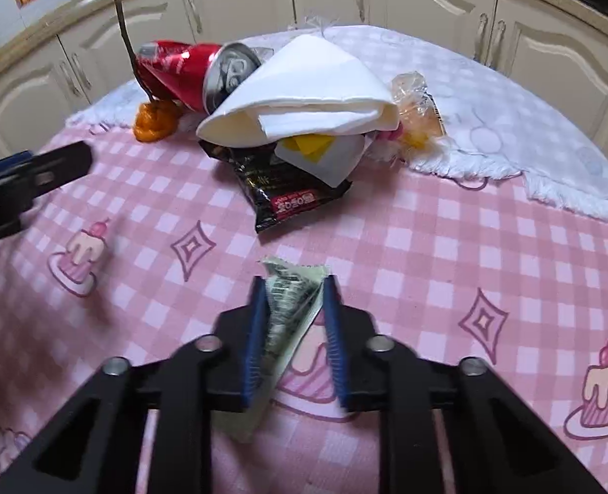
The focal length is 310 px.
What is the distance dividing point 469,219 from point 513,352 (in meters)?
0.072

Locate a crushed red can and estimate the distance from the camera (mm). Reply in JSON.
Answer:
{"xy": [188, 68], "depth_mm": 152}

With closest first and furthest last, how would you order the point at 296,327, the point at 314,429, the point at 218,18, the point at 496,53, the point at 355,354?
the point at 355,354
the point at 314,429
the point at 296,327
the point at 496,53
the point at 218,18

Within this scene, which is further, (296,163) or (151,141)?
(151,141)

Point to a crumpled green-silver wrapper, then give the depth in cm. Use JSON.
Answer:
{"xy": [290, 301], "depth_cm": 12.3}

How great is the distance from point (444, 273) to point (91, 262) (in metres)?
0.190

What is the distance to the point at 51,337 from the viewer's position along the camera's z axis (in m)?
0.126

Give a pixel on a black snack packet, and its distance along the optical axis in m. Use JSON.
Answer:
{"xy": [288, 191], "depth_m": 0.151}

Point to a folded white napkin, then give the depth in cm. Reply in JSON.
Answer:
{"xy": [308, 101], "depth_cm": 12.2}

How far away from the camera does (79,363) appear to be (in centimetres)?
11.9

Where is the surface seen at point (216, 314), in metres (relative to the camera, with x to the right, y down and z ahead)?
(-0.039, 0.031, 0.132)

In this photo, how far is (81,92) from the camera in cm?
71.6

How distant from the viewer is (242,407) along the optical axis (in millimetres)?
70

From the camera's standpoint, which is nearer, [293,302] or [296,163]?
[293,302]

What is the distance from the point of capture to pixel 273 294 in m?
0.124

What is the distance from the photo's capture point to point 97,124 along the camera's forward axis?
0.234 metres

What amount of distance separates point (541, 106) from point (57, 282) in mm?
394

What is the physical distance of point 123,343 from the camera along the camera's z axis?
0.126 meters

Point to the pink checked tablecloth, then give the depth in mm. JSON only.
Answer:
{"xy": [443, 251], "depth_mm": 137}

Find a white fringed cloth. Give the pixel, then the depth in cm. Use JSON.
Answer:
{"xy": [518, 136], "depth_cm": 17.2}

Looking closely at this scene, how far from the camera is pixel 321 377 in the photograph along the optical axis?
4.51 inches

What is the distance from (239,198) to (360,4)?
931mm

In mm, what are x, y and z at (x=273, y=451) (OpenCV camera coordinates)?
(-11, 79, 100)
